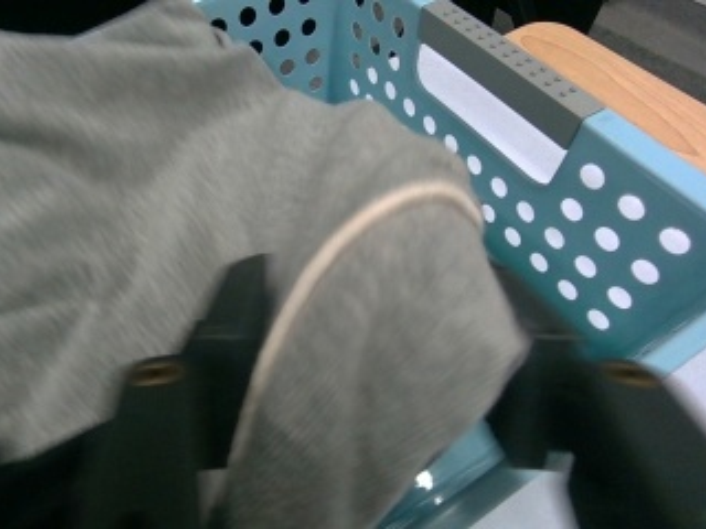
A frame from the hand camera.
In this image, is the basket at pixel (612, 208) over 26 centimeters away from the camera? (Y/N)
N.
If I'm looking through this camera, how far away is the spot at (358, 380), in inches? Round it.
~3 inches.
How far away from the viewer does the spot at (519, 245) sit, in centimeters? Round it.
~19 centimeters.
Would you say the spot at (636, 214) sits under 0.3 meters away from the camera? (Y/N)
Y.
